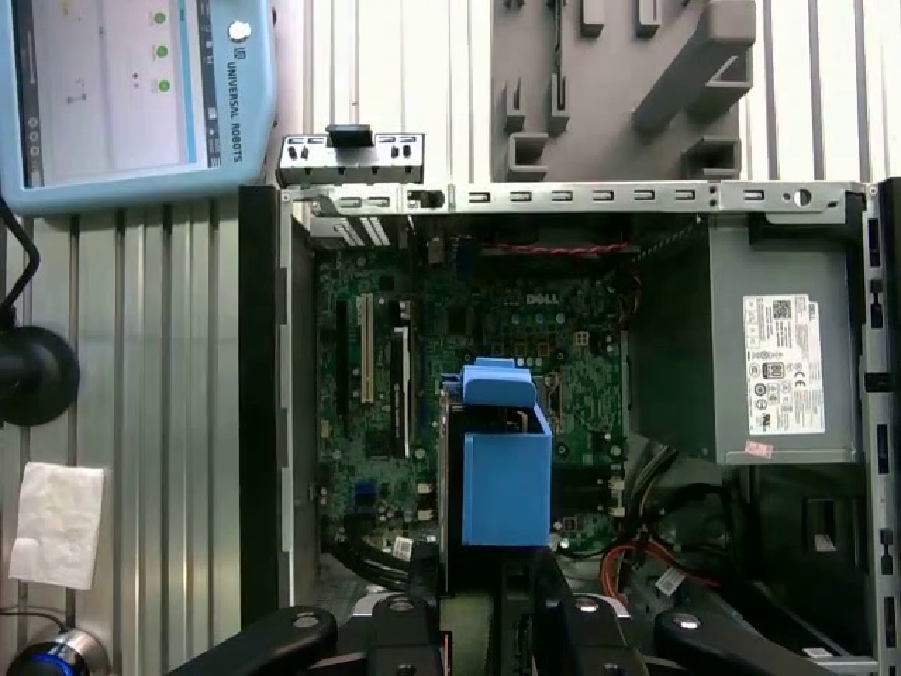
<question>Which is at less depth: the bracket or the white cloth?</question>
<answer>the bracket</answer>
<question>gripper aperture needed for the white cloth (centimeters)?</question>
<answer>~6.5 centimeters</answer>
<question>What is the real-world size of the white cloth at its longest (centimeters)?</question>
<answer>~9.6 centimeters</answer>
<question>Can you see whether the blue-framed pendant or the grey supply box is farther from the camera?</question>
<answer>the blue-framed pendant</answer>
